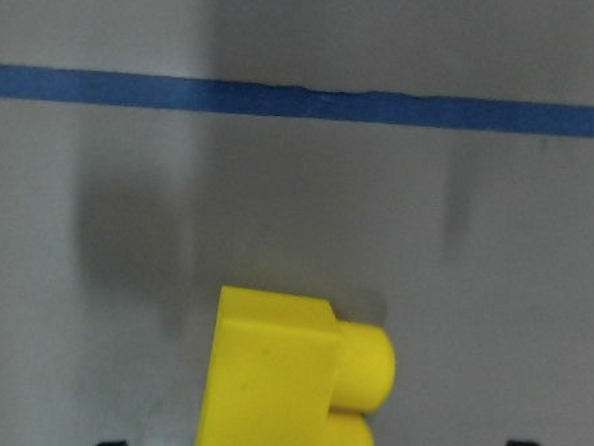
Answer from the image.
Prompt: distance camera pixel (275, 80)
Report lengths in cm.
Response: 19.1 cm.

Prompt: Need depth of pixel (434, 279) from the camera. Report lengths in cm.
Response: 21.0 cm.

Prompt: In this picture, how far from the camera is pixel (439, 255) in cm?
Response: 20.8 cm.

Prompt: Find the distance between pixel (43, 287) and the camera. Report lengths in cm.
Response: 19.8 cm.

